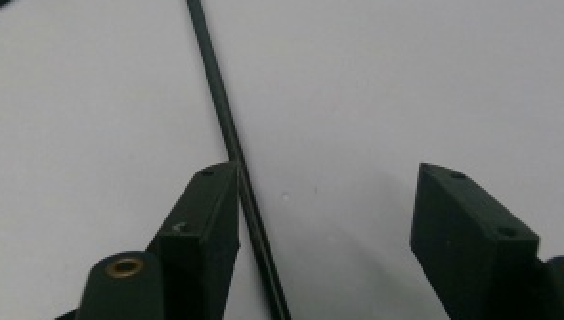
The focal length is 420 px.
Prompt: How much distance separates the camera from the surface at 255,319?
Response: 116 mm

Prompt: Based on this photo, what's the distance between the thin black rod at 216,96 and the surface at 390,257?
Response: 82 mm

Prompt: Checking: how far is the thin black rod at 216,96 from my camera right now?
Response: 152 mm

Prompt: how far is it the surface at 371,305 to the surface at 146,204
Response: 75 mm

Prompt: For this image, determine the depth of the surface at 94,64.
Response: 161 mm

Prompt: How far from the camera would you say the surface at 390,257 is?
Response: 124 mm

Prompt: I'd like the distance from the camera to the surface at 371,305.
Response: 117 mm

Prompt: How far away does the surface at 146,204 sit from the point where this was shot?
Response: 132 mm

